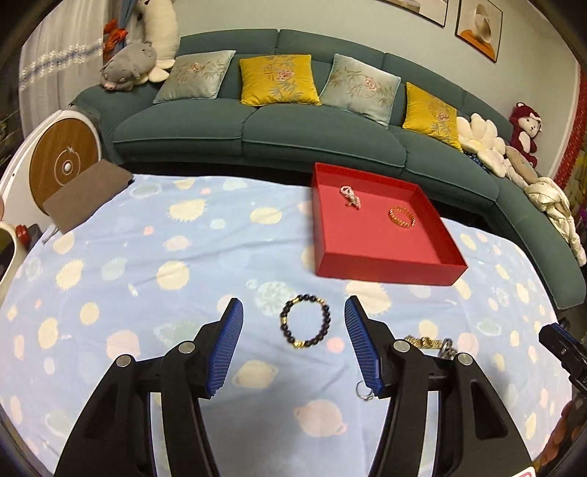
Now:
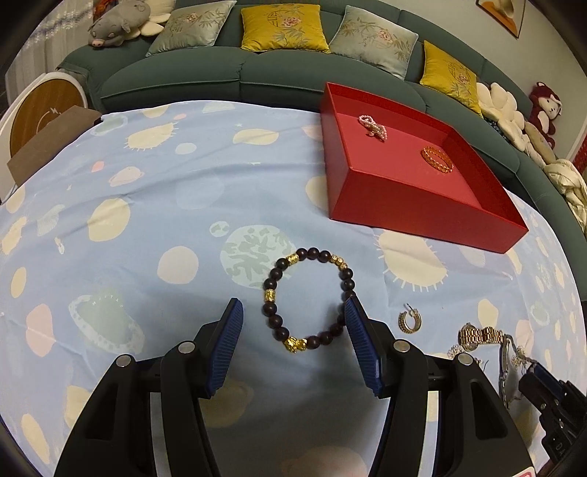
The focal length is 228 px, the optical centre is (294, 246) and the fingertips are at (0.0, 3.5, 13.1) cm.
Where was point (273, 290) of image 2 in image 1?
[285, 318]
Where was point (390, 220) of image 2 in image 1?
[356, 274]
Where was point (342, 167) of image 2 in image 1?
[322, 245]
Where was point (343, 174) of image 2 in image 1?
[323, 251]
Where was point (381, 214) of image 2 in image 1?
[350, 270]
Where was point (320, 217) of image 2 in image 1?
[310, 275]
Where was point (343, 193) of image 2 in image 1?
[322, 263]
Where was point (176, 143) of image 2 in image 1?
[209, 219]
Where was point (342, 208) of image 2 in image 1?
[323, 269]
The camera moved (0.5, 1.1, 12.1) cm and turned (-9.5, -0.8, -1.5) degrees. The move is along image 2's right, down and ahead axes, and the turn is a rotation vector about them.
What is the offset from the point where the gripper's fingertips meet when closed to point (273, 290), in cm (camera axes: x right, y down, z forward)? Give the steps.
In image 1: (285, 318)
Lens distortion: too large to triangulate
Estimated depth ~ 13.1 cm
Right of the camera = (x - centre x) * depth / focal length = (273 - 294) * 13.1 / 228 = -1.2 cm
Down from the camera = (y - centre y) * depth / focal length = (290 - 246) * 13.1 / 228 = 2.5 cm
From the fingertips = (right, down, depth) - fingertips = (-1.2, 2.5, 13.1) - (0.0, 3.5, 13.1) = (-1.2, -1.0, 0.0) cm
Between the fingers? yes
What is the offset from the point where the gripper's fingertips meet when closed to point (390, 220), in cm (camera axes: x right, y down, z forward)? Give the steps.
In image 1: (356, 274)
Lens distortion: too large to triangulate
Estimated depth ~ 16.7 cm
Right of the camera ~ 7.5 cm
Down from the camera ~ -2.0 cm
From the fingertips = (right, down, depth) - fingertips = (7.5, -2.0, 16.7) - (0.0, 3.5, 13.1) = (7.5, -5.5, 3.6) cm
Between the fingers? no
